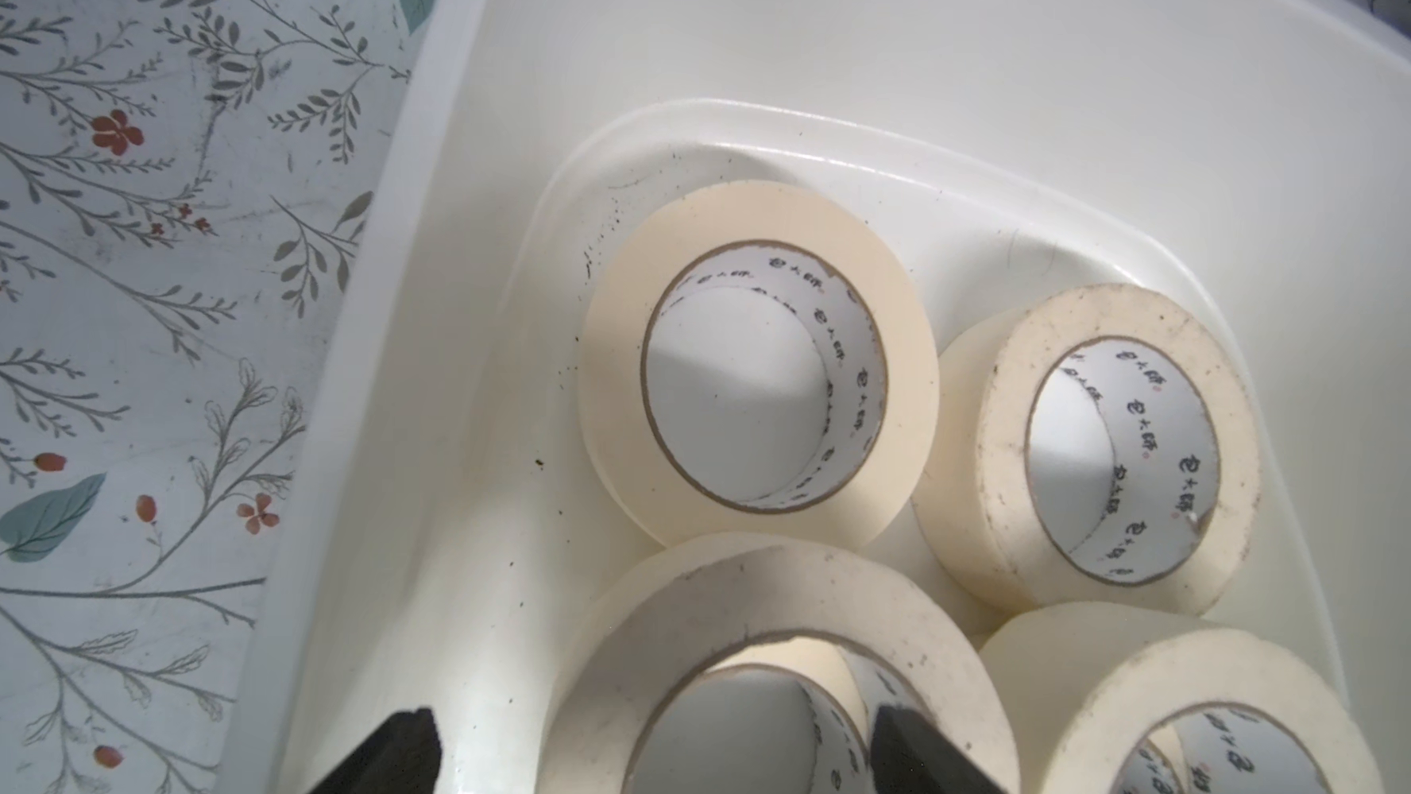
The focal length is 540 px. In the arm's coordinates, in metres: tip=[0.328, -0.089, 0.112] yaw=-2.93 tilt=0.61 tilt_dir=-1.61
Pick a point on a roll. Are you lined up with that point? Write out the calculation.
Roll: pixel (1169, 412)
Going straight down, the gripper lands at: (633, 699)
Error right in the image ≈ 0.214 m
Error up in the image ≈ 0.070 m
Image right, in the arm's axes = (cos(yaw), sin(yaw)) = (cos(-2.93), sin(-2.93)) = (-0.978, -0.210)
Image up, in the arm's axes = (-sin(yaw), cos(yaw)) = (0.210, -0.978)
Move = error right * image right + error up * image up = 0.214 * (-0.978, -0.210) + 0.070 * (0.210, -0.978) = (-0.195, -0.113) m
New position = tip + move = (0.328, -0.089) + (-0.195, -0.113) = (0.133, -0.202) m
Length of the move = sqrt((-0.195)^2 + (-0.113)^2) = 0.225 m
Lined up (within 0.02 m)? 0.225 >= 0.02, so no
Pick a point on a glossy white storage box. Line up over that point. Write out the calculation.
Glossy white storage box: pixel (1069, 122)
Going straight down, the gripper lands at: (633, 699)
Error right in the image ≈ 0.157 m
Error up in the image ≈ 0.162 m
Image right, in the arm's axes = (cos(yaw), sin(yaw)) = (cos(-2.93), sin(-2.93)) = (-0.978, -0.210)
Image up, in the arm's axes = (-sin(yaw), cos(yaw)) = (0.210, -0.978)
Move = error right * image right + error up * image up = 0.157 * (-0.978, -0.210) + 0.162 * (0.210, -0.978) = (-0.120, -0.191) m
New position = tip + move = (0.328, -0.089) + (-0.120, -0.191) = (0.208, -0.280) m
Length of the move = sqrt((-0.120)^2 + (-0.191)^2) = 0.226 m
Lined up already (within 0.02 m)? 0.226 >= 0.02, so no
